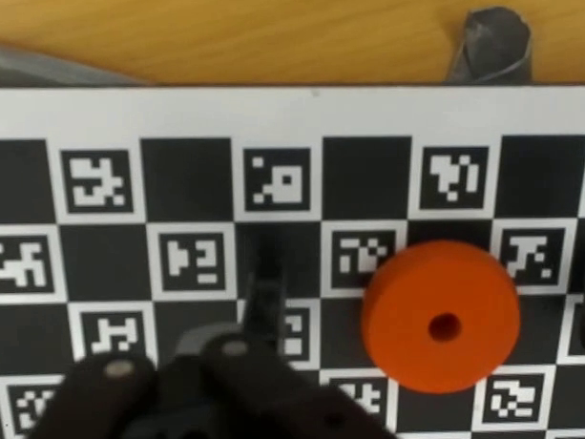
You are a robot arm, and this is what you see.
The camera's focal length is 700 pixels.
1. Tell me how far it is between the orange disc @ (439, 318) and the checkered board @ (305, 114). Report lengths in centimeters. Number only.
5.8
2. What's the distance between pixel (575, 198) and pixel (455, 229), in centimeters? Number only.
2.9
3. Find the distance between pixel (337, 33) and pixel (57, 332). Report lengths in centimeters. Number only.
9.8
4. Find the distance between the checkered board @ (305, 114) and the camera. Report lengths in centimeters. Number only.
15.3
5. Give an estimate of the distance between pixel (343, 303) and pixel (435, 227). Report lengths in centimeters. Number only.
2.9
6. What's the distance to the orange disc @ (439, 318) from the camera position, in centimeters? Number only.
16.6
